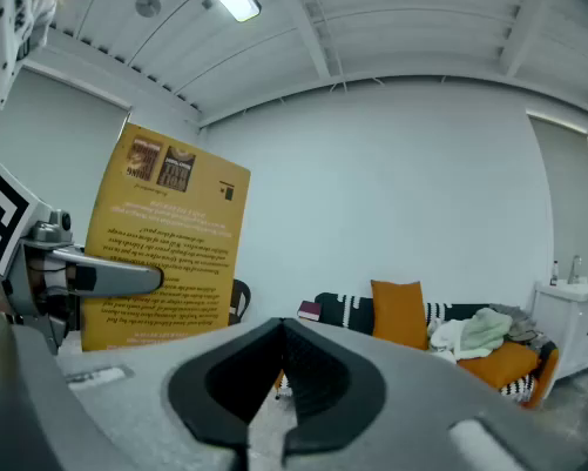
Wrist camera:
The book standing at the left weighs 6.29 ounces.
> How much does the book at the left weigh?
The book at the left weighs 6.29 ounces.
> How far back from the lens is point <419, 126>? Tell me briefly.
Roughly 4.0 feet.
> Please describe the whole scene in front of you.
I see a room with plain pale walls and a white ceiling with a lit lamp. At the left, a mustard-yellow book stands upside down beside a metallic robot arm, and a pale surface stretches below with dark gripper parts in the foreground. Further back is a sofa with orange cushions and a pile of clothes or cloths, and a white unit with a tap is at the right.
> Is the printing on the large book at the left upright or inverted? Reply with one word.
Inverted
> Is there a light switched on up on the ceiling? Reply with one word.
Yes
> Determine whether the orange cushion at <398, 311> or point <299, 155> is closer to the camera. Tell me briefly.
Should be the orange cushion at <398, 311>.
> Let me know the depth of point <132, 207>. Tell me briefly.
Approximately 0.5 feet.
